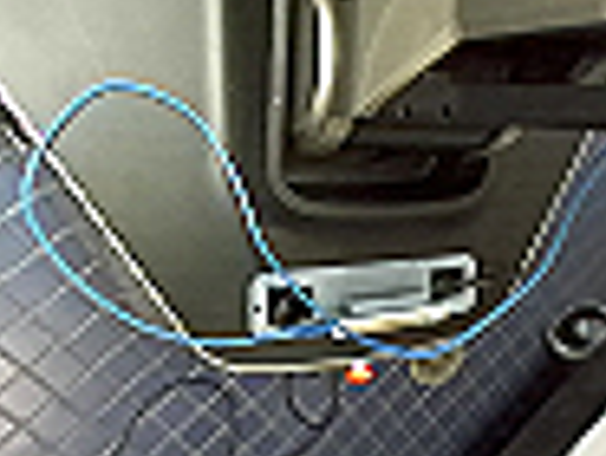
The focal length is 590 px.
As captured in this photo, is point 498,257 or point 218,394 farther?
point 218,394

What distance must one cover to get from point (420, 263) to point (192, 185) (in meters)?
0.20

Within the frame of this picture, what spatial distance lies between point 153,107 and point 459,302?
300 millimetres

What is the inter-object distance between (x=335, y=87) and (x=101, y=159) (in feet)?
0.50

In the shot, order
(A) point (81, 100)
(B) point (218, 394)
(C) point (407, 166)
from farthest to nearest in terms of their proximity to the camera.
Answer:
(B) point (218, 394)
(C) point (407, 166)
(A) point (81, 100)

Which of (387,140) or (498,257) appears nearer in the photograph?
(387,140)

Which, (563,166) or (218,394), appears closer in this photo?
(563,166)

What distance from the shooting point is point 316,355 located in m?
0.46

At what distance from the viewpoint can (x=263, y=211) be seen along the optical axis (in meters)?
0.43

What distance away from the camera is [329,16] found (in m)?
0.36

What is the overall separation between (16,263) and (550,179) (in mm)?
565

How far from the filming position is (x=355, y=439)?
0.89 metres

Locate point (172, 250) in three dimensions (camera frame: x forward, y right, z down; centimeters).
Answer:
(40.8, -8.7, 1.6)

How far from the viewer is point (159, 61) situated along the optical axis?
1.317 ft

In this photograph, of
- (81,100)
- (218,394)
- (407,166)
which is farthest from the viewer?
(218,394)

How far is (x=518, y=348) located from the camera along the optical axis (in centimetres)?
98.2

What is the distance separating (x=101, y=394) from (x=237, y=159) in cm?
44.6

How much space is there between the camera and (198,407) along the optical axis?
78.3 centimetres

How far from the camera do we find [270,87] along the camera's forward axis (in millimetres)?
401

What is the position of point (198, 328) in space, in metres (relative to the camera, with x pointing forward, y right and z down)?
(0.420, -0.072, 0.072)

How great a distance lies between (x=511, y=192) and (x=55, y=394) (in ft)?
1.84

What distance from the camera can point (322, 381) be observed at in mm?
847

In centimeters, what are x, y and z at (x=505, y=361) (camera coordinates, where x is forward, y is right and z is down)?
(97.7, 35.2, 23.3)
